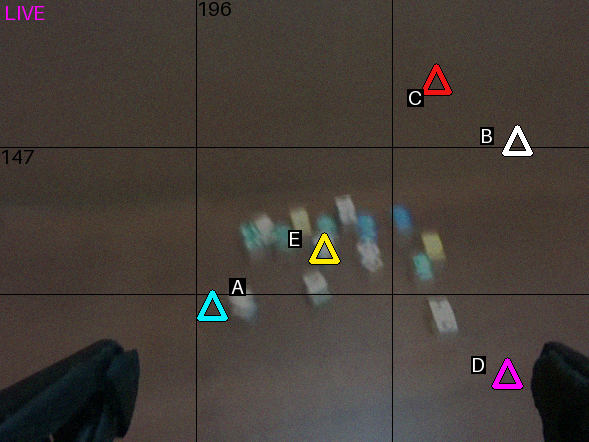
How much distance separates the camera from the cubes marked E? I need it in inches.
26.6 in
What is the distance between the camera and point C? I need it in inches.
27.5 in
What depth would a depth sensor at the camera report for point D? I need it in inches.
21.6 in
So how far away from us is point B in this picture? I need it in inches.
32.4 in
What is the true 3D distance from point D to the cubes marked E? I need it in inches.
13.1 in
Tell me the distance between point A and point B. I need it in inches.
27.7 in
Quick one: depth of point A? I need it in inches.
24.9 in
